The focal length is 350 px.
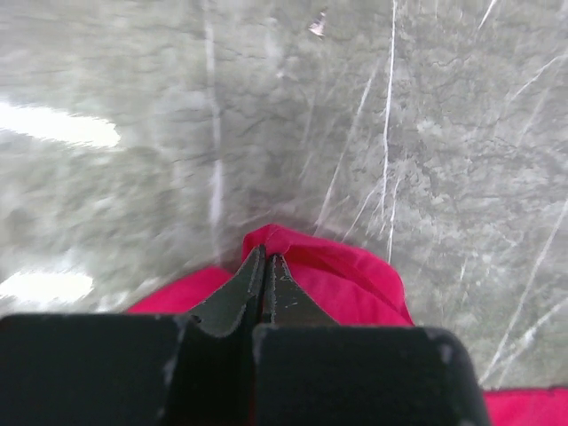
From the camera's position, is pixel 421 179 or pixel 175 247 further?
pixel 421 179

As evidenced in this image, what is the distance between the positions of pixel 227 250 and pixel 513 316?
9.43 inches

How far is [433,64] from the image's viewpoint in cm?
20.0

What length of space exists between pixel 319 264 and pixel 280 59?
0.345 ft

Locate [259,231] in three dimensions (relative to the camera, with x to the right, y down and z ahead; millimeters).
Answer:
(-12, 8, 180)

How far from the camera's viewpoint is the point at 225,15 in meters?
0.158

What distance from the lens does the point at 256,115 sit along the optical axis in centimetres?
17.2

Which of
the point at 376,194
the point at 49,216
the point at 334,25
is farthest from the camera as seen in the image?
the point at 376,194

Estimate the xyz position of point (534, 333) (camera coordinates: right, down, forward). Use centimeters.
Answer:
(21.1, 9.9, 28.7)

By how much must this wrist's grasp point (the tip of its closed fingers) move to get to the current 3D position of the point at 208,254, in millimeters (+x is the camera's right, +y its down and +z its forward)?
(-32, 2, 29)

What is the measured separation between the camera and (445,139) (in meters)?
0.215

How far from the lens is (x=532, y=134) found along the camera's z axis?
0.239m

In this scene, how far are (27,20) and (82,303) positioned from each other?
0.121m

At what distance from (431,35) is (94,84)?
0.179 metres

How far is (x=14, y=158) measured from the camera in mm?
142

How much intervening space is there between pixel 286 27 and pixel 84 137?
0.106 m

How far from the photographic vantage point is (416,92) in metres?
0.200

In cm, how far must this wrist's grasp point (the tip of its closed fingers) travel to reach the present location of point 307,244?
3.4

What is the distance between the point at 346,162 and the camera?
0.638 ft

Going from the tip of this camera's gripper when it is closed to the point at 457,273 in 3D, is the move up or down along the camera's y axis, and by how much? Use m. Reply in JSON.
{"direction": "down", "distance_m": 0.023}

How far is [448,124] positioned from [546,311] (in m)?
0.194

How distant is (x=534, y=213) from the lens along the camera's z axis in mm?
257

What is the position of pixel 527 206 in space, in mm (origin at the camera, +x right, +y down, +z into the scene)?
(180, -7, 253)

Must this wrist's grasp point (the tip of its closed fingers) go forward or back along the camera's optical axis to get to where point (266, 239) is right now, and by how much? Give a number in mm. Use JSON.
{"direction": "forward", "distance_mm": 20}

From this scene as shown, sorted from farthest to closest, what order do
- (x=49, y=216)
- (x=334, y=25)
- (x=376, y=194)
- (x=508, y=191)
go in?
1. (x=508, y=191)
2. (x=376, y=194)
3. (x=334, y=25)
4. (x=49, y=216)

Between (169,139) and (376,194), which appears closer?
(169,139)

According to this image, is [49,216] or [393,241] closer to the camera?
[49,216]
